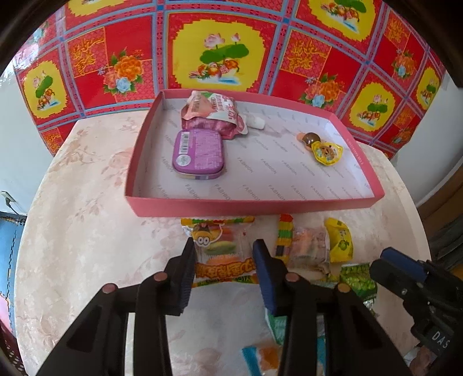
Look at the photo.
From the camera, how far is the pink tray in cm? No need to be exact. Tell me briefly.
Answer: 18 cm from the camera.
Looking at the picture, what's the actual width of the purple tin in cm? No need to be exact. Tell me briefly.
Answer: Maybe 5 cm.
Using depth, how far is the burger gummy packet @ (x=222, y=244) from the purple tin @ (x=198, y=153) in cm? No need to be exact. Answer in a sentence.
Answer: It comes to 9 cm.
